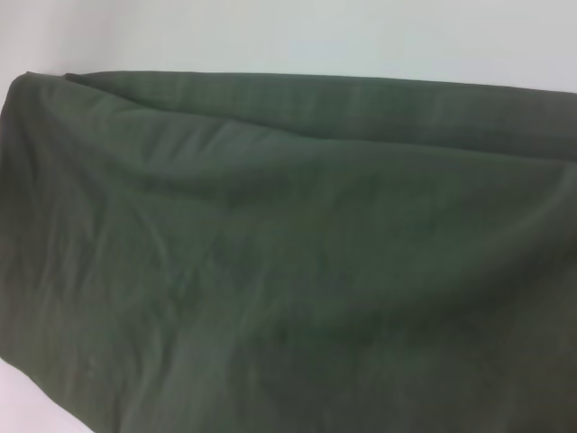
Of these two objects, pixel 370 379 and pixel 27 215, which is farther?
pixel 27 215

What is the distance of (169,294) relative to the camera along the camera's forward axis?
1.142ft

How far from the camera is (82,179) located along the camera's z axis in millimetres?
418

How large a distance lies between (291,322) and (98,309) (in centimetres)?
16.0

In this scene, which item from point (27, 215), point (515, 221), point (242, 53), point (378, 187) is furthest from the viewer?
point (27, 215)

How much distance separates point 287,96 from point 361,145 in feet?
0.219

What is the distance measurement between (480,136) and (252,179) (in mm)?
136

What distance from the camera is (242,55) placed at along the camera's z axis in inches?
14.50

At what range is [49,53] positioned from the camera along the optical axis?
1.691ft

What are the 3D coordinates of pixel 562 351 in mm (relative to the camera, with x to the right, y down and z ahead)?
(106, 53, 219)

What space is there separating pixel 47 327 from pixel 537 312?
0.337 m

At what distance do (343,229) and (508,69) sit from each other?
0.365 feet

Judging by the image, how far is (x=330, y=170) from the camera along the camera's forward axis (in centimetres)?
30.4

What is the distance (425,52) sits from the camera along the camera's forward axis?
0.290 m

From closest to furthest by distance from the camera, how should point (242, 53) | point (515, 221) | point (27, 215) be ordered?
point (515, 221) → point (242, 53) → point (27, 215)

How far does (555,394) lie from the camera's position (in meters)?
0.217

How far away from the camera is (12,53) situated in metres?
0.558

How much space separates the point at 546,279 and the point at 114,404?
0.267 m

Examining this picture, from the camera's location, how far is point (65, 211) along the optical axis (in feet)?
1.385

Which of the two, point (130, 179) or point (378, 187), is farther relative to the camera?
point (130, 179)

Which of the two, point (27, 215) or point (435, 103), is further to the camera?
point (27, 215)

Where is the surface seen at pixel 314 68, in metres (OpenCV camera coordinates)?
(0.012, -0.091, 0.330)

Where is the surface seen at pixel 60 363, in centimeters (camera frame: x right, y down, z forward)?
(-16.4, 10.2, 38.9)
